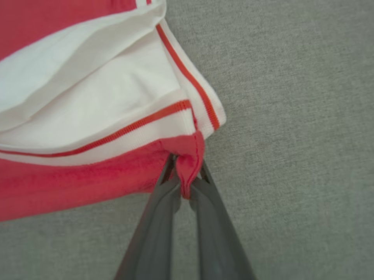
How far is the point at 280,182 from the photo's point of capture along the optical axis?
0.120 m

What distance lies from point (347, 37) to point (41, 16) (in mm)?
219

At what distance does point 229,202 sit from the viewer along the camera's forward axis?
0.118 m

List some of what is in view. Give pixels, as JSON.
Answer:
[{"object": "white sleeve", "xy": [84, 105]}]

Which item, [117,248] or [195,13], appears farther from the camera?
[195,13]

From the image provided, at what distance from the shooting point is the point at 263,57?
0.428 ft

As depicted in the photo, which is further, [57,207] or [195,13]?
[195,13]

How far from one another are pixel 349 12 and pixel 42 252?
0.269 m

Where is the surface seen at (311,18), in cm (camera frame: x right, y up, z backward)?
(8.8, 8.7, -13.7)

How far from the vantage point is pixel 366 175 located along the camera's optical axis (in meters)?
0.122

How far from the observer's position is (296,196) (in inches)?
4.70

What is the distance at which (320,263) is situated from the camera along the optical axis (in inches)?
4.63

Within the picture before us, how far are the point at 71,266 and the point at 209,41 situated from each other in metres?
0.172

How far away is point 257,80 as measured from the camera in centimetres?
12.8

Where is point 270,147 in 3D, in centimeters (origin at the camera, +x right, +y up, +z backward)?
(5.2, -0.5, -12.2)

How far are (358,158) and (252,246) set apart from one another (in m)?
0.086

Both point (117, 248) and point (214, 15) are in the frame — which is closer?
point (117, 248)

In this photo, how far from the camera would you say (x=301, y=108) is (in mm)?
126
